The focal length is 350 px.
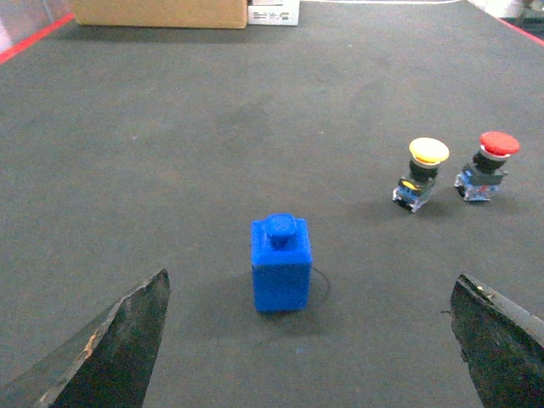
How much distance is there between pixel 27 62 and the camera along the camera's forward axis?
0.72 metres

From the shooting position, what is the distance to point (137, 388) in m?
0.08

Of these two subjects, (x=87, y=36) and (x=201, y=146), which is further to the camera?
(x=87, y=36)

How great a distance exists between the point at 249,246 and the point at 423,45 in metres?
0.78

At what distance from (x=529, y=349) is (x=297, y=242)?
194 millimetres

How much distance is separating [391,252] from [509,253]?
0.12 metres

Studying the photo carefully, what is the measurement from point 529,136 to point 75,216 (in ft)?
2.11

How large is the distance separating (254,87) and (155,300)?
611 mm

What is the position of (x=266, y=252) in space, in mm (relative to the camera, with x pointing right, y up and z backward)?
(-10, -29, -256)

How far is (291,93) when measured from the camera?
0.63 m

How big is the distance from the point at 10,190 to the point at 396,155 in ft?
1.62

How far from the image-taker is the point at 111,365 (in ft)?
0.24

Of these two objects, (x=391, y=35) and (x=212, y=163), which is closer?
(x=212, y=163)

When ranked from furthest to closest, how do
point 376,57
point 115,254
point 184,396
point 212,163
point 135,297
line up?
point 376,57, point 212,163, point 115,254, point 184,396, point 135,297

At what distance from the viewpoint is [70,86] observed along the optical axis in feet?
2.10

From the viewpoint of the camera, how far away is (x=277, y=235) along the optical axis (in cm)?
24.8

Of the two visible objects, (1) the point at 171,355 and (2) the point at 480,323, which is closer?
(2) the point at 480,323

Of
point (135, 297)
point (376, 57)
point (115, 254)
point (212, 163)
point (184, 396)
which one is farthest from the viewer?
point (376, 57)

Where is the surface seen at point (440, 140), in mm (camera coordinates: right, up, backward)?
(241, 108, -512)

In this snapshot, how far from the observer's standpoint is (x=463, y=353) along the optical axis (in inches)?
4.04

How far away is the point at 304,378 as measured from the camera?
259 millimetres

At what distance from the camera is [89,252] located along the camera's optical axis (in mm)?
344

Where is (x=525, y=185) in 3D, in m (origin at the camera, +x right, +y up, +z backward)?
(0.310, 0.034, -0.430)
